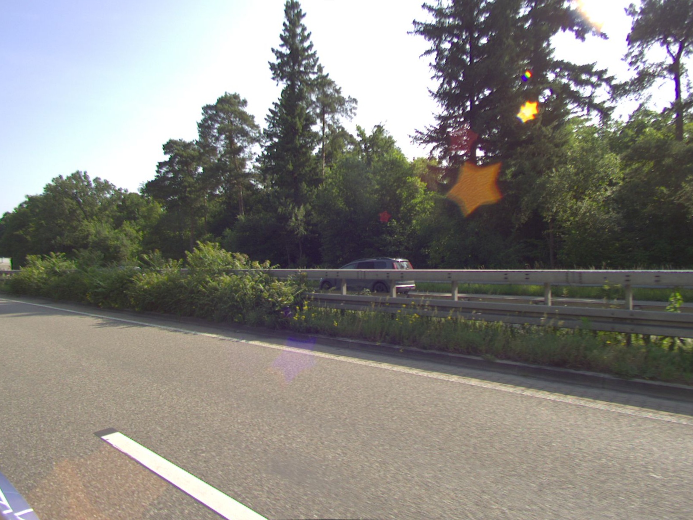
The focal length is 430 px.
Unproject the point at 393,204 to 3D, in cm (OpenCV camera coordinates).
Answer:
(420, -485, 3880)

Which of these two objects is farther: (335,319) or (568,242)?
(568,242)

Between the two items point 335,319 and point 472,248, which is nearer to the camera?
point 335,319

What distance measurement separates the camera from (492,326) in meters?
7.23

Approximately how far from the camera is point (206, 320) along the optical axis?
35.8 feet

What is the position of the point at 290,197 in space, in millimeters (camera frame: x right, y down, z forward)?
(-6322, -6785, 48217)

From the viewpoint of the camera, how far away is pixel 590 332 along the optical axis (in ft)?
19.5

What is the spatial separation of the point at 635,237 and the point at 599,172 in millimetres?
7023

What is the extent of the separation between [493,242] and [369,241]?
1040 cm

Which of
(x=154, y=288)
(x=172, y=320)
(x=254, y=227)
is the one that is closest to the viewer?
(x=172, y=320)

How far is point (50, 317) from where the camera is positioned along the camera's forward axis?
13.1 m

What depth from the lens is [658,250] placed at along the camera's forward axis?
31411 mm

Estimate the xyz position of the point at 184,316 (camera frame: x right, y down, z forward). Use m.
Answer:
(-4.45, 1.50, 11.72)

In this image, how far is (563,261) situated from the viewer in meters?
28.9

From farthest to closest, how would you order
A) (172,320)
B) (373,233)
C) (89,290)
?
(373,233) → (89,290) → (172,320)

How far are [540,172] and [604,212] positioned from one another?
15.8 feet

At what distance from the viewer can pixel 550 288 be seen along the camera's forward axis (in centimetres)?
688

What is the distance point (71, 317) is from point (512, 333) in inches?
495

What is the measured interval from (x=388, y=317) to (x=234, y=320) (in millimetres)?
3938

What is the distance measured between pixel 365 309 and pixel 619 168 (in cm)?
2461

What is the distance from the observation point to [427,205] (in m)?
37.6

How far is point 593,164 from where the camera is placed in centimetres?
2713
